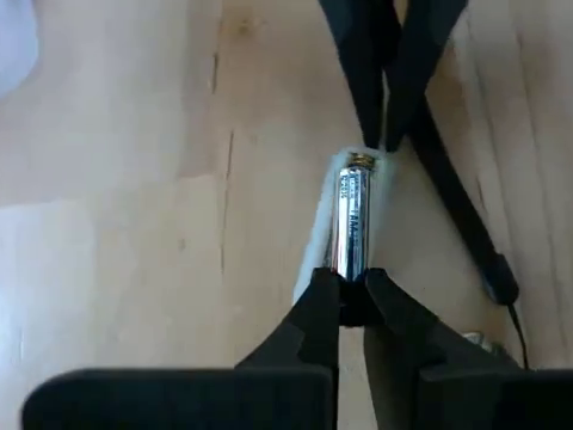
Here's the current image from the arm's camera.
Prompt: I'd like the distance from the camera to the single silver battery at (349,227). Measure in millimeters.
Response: ~109 millimeters

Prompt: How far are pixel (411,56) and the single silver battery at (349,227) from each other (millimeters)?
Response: ~52 millimeters

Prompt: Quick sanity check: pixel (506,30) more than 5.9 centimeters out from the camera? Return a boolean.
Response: true

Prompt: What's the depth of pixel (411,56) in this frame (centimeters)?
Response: ~11 centimeters

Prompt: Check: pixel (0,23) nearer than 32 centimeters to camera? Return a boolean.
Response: true

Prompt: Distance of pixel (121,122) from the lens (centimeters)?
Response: ~15 centimeters

